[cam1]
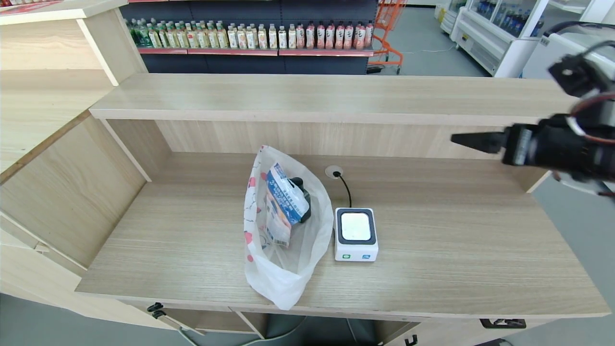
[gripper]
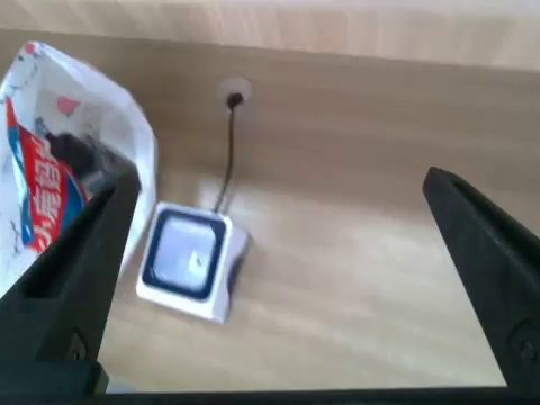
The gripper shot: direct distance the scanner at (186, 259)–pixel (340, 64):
33.4 centimetres.
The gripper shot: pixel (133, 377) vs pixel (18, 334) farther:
Pixel (133, 377).
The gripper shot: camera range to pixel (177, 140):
50.6 centimetres.
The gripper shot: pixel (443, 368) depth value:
37.3 centimetres.
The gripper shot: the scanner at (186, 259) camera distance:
39.1 centimetres.
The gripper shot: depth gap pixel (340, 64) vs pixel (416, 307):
11.6 centimetres.
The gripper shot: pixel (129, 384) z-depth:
41.8 centimetres.
